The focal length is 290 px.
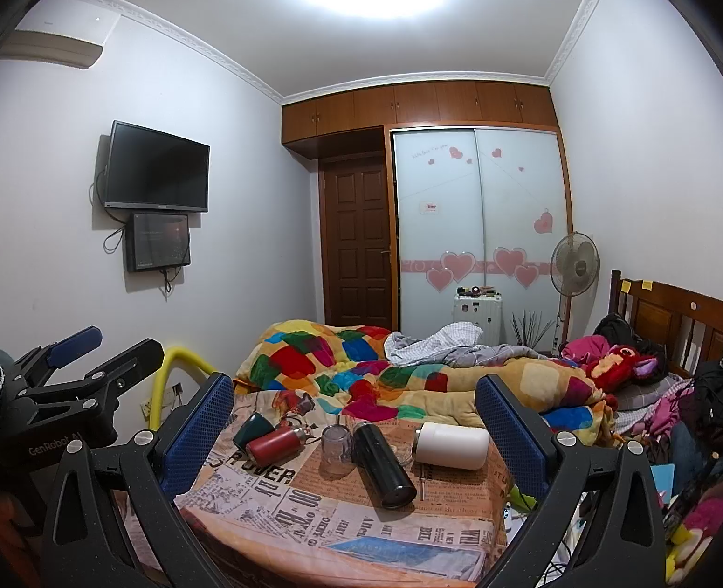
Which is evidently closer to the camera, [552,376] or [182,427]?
[182,427]

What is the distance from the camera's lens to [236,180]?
6.250 feet

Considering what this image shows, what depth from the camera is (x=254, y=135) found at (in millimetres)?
2048

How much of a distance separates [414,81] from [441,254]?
160.9 centimetres

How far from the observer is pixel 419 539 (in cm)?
31.8

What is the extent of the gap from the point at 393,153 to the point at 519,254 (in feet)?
4.440

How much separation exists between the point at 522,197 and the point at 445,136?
0.822m

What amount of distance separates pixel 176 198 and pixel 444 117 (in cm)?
212.2

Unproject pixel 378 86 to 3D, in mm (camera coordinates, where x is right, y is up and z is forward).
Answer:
(171, 1892, 2141)

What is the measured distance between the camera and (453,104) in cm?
199.8

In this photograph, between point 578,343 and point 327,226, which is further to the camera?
point 327,226

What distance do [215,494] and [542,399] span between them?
0.868 m

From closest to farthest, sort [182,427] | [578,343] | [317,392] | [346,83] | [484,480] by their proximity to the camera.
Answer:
1. [182,427]
2. [484,480]
3. [317,392]
4. [578,343]
5. [346,83]

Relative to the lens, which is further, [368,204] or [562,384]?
[368,204]

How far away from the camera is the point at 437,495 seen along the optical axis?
1.330 ft

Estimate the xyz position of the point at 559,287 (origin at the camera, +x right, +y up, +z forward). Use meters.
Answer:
(1.329, 0.046, 1.606)

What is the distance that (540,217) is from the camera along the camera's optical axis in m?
1.984

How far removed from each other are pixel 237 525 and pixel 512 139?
276.6 centimetres

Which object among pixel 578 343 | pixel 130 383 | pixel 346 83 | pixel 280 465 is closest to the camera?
pixel 130 383

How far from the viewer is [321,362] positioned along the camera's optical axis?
43.95 inches

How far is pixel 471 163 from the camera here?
2.096 meters

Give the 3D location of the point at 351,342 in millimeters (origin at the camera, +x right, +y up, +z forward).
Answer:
(-47, -223, 1318)

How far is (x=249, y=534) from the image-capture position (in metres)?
0.321
